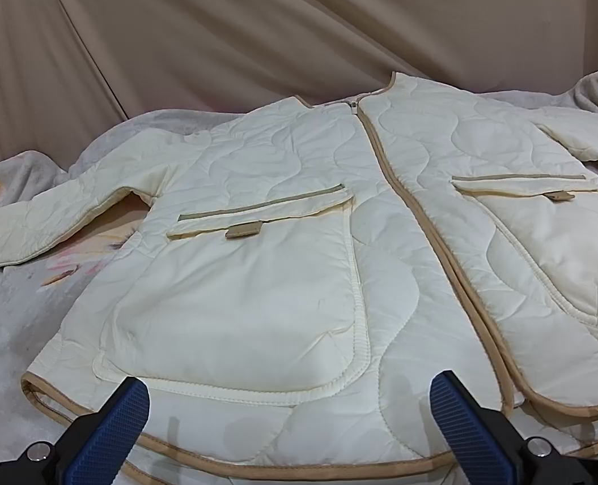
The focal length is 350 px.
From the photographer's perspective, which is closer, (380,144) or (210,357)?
(210,357)

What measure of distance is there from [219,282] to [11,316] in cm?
24.9

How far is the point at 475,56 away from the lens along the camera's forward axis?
0.531m

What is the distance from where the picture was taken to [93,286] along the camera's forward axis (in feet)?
0.711

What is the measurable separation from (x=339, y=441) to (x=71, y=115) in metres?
0.760

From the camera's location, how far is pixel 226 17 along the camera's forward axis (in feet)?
1.639

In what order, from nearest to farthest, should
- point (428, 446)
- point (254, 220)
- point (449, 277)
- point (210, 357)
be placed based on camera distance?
1. point (428, 446)
2. point (210, 357)
3. point (449, 277)
4. point (254, 220)

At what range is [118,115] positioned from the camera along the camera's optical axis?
604mm

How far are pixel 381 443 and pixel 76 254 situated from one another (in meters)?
0.360

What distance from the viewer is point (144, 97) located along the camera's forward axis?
592 mm

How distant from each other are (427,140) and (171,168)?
0.982 feet

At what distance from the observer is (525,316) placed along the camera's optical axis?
14.5 centimetres

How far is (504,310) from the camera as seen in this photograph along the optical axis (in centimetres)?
15.2

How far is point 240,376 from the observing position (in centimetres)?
14.0

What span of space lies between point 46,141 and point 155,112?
29.5cm

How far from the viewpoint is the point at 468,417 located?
0.080 meters

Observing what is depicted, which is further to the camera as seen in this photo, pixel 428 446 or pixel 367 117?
pixel 367 117

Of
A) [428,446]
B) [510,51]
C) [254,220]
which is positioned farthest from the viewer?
[510,51]

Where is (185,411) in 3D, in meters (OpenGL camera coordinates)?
(-0.047, -0.069, -0.128)

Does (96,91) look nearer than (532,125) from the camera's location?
No

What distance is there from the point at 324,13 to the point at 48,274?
21.85 inches

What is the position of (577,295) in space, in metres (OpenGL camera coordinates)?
(0.153, -0.024, -0.146)

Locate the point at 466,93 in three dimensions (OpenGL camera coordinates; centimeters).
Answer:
(26.4, 24.2, -47.7)
